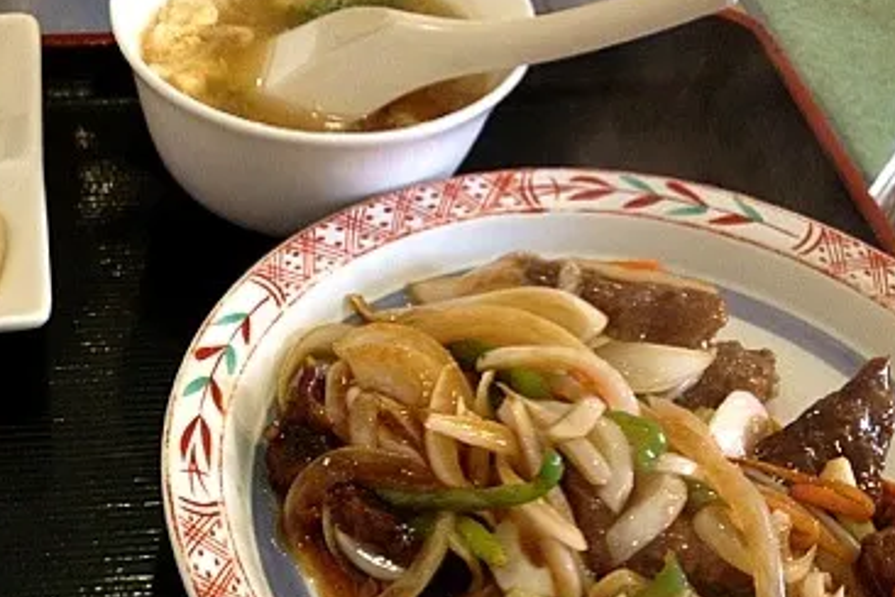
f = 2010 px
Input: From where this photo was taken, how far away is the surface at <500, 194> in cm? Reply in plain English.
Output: The range from the camera to the surface at <500, 194> is 54.3 centimeters.
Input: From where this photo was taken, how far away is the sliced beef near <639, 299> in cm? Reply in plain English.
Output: The range from the camera to the sliced beef near <639, 299> is 51.5 centimeters.
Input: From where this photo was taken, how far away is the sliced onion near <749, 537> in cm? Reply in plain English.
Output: The range from the camera to the sliced onion near <749, 537> is 46.3 centimeters.
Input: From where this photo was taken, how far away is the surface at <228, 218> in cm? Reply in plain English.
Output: The range from the camera to the surface at <228, 218> is 55.9 centimeters.
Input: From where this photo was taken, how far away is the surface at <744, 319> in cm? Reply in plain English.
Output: The range from the camera to the surface at <744, 319> is 53.7 centimeters.
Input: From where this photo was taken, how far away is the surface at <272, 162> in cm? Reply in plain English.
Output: The range from the camera to the surface at <272, 162> is 52.7 centimeters.
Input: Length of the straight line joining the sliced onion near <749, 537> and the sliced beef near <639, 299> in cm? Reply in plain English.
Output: Between the sliced onion near <749, 537> and the sliced beef near <639, 299>, the distance is 7.9 centimeters.
